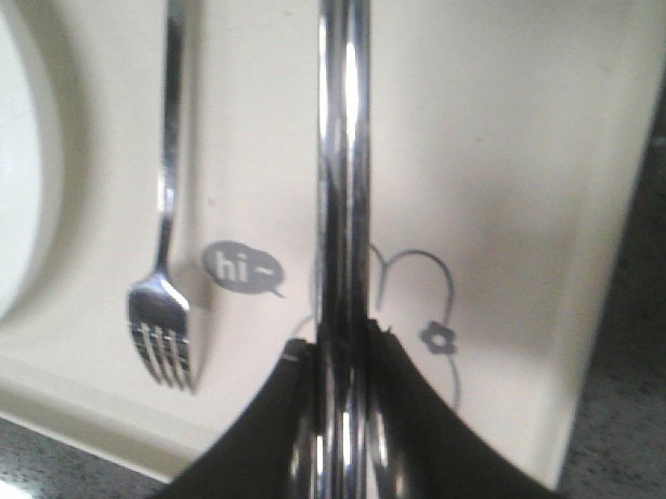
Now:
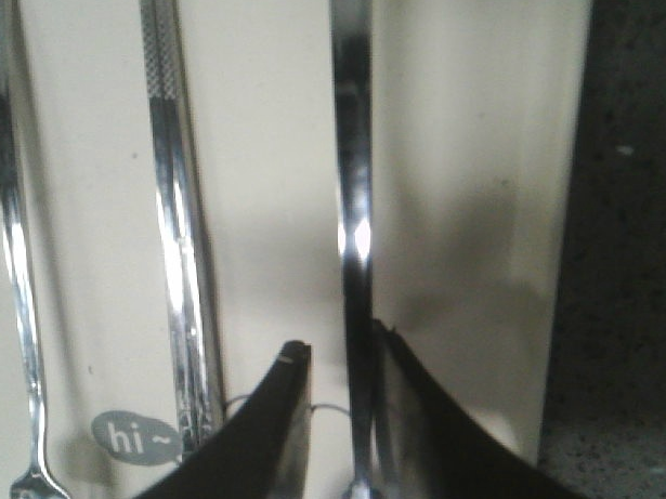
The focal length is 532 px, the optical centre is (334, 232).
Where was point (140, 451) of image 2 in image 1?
[243, 280]
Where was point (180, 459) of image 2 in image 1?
[279, 289]
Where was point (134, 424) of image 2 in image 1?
[242, 255]
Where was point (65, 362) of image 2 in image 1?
[189, 193]
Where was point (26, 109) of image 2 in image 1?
out of view
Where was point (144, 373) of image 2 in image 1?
[260, 209]
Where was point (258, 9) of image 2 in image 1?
out of view
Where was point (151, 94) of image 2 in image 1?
out of view
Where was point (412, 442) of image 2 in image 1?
on the gripper
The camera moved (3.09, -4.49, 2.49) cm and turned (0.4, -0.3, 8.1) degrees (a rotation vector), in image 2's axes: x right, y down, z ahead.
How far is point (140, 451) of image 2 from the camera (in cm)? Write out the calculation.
Match in image 1: (243, 280)
Lens distortion: small
Without the rotation = (243, 280) rotated by (-0.4, 0.3, -8.1) degrees = (254, 296)
Disparity in y = 296 - 451 = -155 px
Pixels from centre = 296 - 232 = 64 px
Depth = (focal length * move down - pixels from centre * move ahead) / disparity = (532 * (-4.49) - 64 * 2.49) / (-155) = (-2388.68 - 159.36) / (-155) = -2548.04 / (-155) = 16.4 cm
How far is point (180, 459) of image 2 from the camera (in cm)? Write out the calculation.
Match in image 1: (279, 289)
Lens distortion: small
Without the rotation = (279, 289) rotated by (-0.4, 0.3, -8.1) degrees = (291, 300)
Disparity in y = 300 - 459 = -159 px
Pixels from centre = 300 - 232 = 68 px
Depth = (focal length * move down - pixels from centre * move ahead) / disparity = (532 * (-4.49) - 68 * 2.49) / (-159) = (-2388.68 - 169.32) / (-159) = -2558 / (-159) = 16.1 cm
